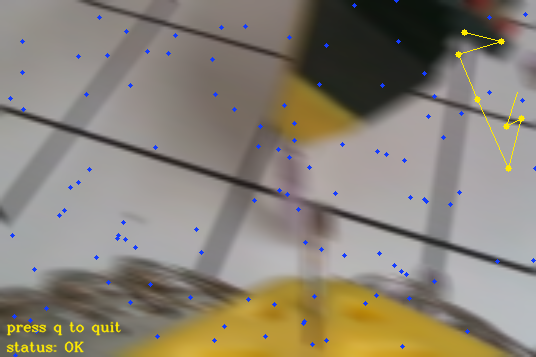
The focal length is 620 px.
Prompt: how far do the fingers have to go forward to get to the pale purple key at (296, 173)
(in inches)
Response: 7.2 in

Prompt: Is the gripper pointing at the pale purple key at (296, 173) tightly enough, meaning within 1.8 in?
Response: No

